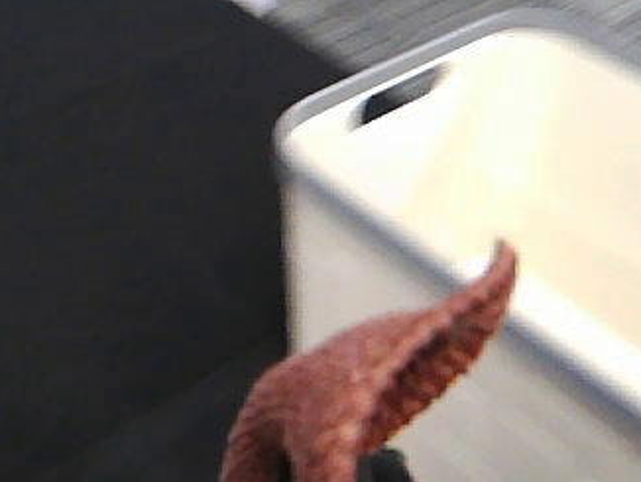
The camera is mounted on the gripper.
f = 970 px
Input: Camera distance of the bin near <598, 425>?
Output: The depth is 42.7 cm.
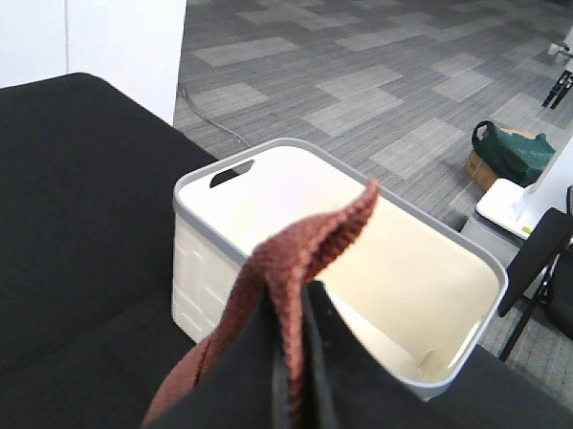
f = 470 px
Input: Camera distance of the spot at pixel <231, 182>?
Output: The depth is 65.0 cm.
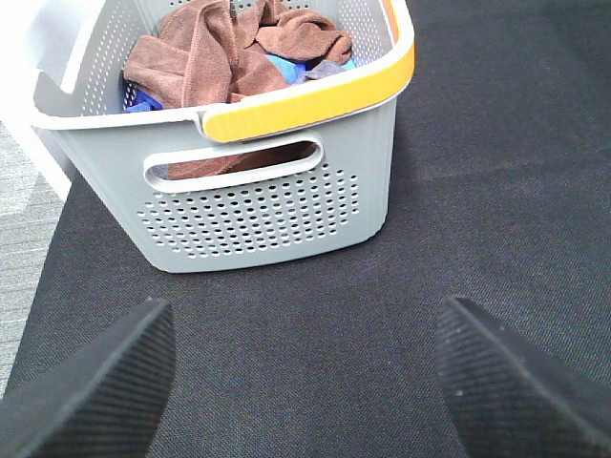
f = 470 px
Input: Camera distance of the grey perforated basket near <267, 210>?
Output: The depth is 36.5 cm.
